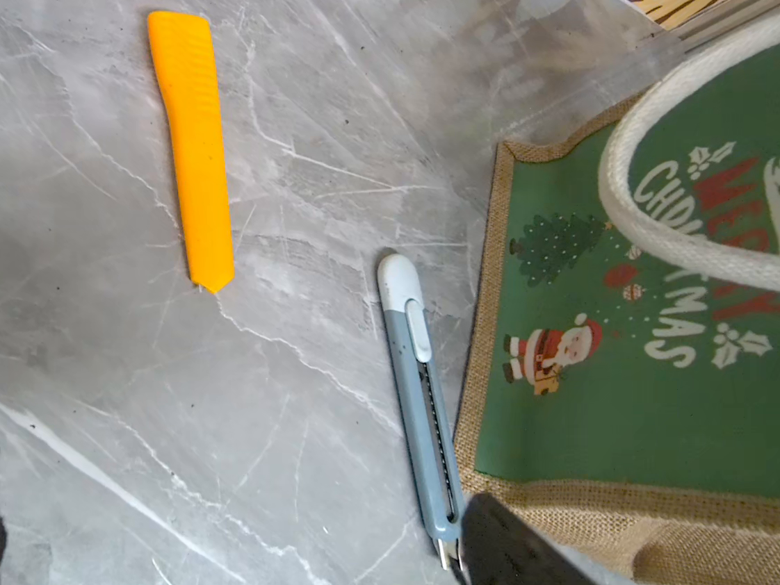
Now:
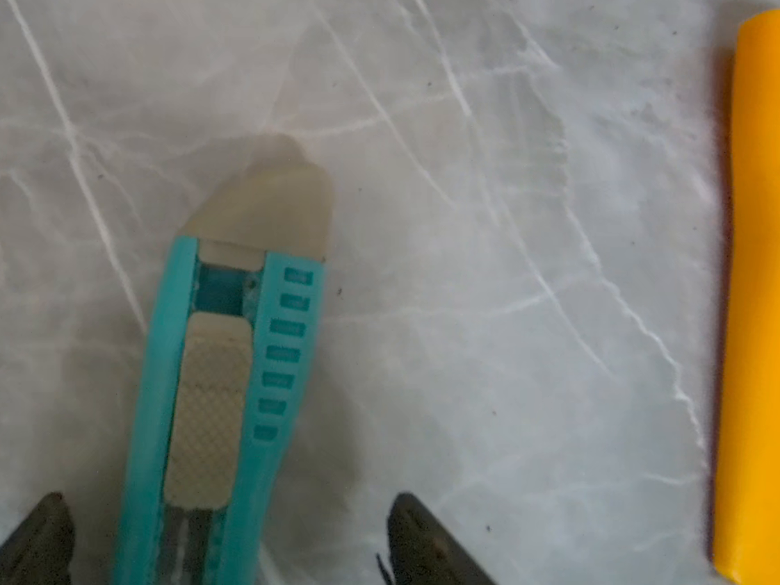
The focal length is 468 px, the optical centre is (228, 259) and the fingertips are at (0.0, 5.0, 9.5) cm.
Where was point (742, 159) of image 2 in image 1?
[161, 84]
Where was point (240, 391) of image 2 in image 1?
out of view
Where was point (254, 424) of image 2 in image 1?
out of view
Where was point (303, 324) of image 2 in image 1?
out of view
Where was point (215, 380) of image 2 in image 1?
out of view
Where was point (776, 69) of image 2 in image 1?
[157, 39]
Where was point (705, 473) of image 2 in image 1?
[181, 238]
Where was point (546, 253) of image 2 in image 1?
[65, 145]
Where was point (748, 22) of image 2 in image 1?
[147, 20]
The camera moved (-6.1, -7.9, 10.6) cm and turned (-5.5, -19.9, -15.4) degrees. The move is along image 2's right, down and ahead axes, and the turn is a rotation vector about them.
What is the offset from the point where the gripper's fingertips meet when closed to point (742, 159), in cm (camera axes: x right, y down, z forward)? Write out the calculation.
Same point in image 1: (161, 84)
Lens distortion: small
Without the rotation = (161, 84) rotated by (5.5, 19.9, 15.4) degrees = (384, 35)
Disparity in x = 384 − 742 = -358 px
Pixels from centre = 384 − 228 = 156 px
Depth = (focal length × move right − pixels from centre × move ahead) / disparity = (468 × (-6.1) − 156 × 10.6) / (-358) = (-2854.8 − 1653.6) / (-358) = -4508.4 / (-358) = 12.6 cm
Right of the camera ≈ 13.9 cm
Down from the camera ≈ -2.5 cm
From the fingertips = (right, down, depth) − fingertips = (13.9, -2.5, 12.6) − (0.0, 5.0, 9.5) = (13.9, -7.5, 3.1) cm
Would closing now pinch that exact spot? no
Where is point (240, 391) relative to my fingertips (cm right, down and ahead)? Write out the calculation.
Same point in image 1: out of view, so can't triangulate
Depth ≈ 9.2 cm
Right of the camera ≈ 0.2 cm
Down from the camera ≈ 2.4 cm
From the fingertips = (right, down, depth) − fingertips = (0.2, 2.4, 9.2) − (0.0, 5.0, 9.5) = (0.2, -2.6, -0.3) cm
Would closing now pinch that exact spot? no
